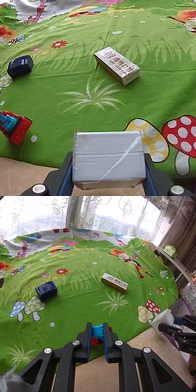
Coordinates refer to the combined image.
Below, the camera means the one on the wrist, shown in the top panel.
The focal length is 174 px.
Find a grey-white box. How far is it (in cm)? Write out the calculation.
Location: (108, 158)
Edges: (72, 161), (144, 159)
Apparent span = √((144 − 72)² + (161 − 159)²) = 72 px
Real span ≈ 4.4 cm
Depth = focal length × real span ÷ apparent span = 174 × 4.4 ÷ 72 = 10.6 cm
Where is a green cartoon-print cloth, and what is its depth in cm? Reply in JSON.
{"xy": [162, 93], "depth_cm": 21.7}
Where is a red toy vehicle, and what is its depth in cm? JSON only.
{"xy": [13, 127], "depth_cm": 18.3}
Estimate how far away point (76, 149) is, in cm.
10.6
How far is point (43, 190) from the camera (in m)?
0.075
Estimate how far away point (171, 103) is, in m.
0.204
